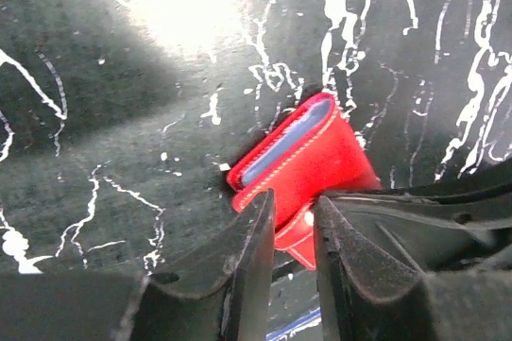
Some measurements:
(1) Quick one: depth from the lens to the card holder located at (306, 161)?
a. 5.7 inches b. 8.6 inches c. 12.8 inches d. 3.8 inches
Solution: b
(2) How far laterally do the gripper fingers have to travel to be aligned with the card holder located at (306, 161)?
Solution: right by 0.3 inches
